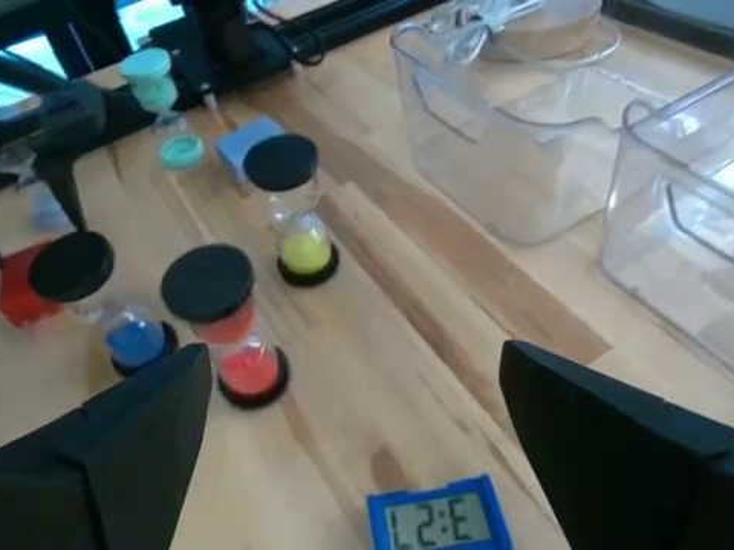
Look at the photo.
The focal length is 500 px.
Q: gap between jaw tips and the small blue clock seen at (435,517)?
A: 168 mm
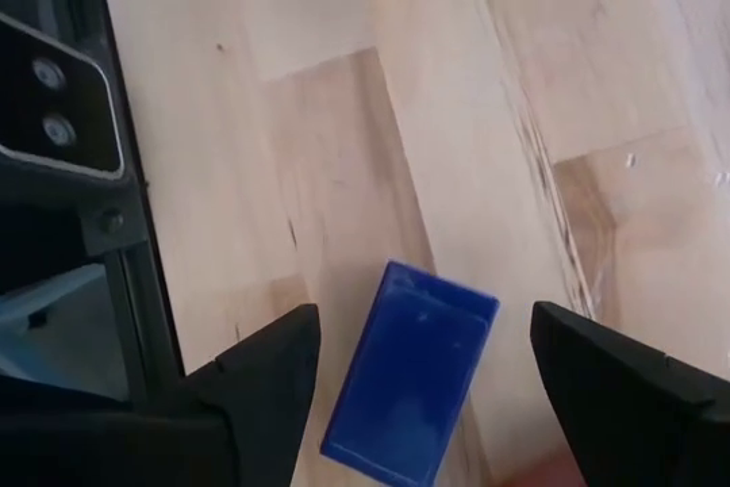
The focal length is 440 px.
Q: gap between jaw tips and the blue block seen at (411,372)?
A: 27 mm
